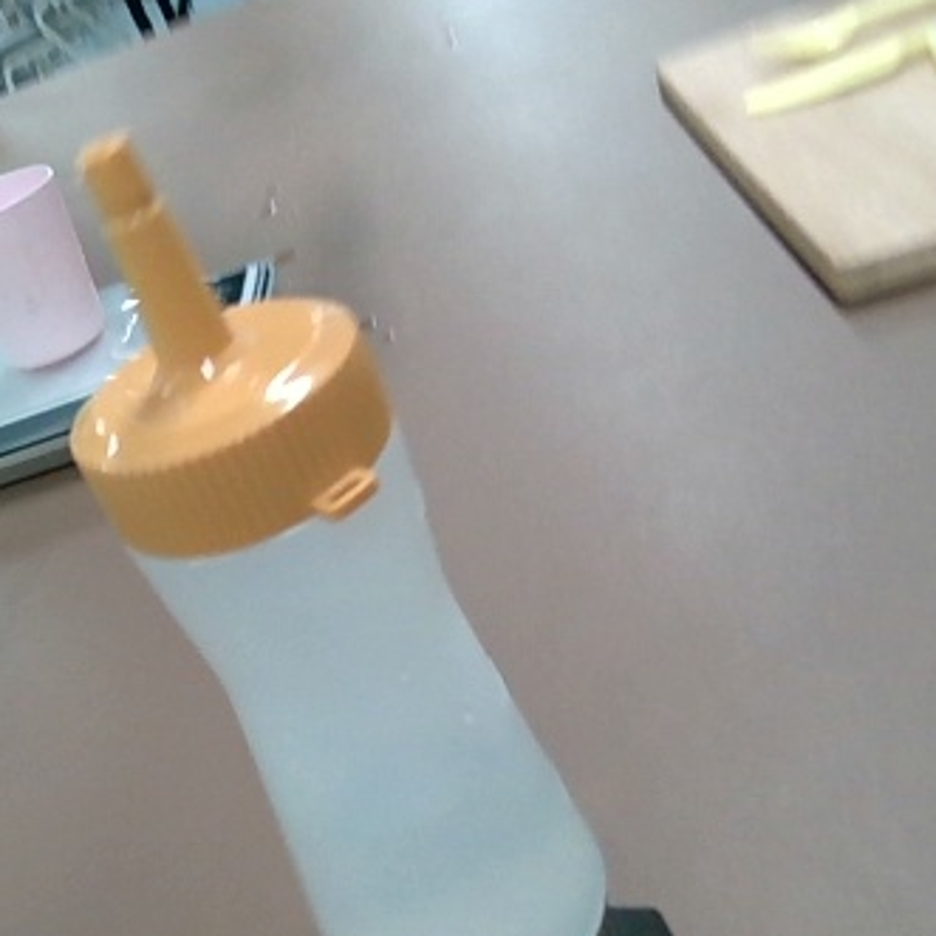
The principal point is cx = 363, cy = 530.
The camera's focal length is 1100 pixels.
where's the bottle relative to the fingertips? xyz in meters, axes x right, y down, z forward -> [-0.007, -0.071, -0.004]
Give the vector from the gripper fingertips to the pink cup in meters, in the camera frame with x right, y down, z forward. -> [-0.159, -0.196, 0.350]
